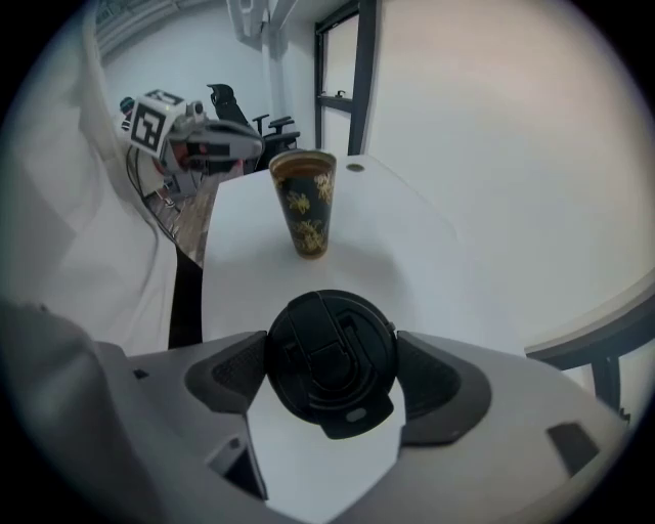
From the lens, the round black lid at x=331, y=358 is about 0.09 m away.
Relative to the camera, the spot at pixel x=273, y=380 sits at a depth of 0.09 m.
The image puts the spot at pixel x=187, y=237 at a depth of 1.32 m.
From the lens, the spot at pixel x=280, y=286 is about 0.26 m away.
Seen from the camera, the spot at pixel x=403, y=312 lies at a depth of 0.24 m.
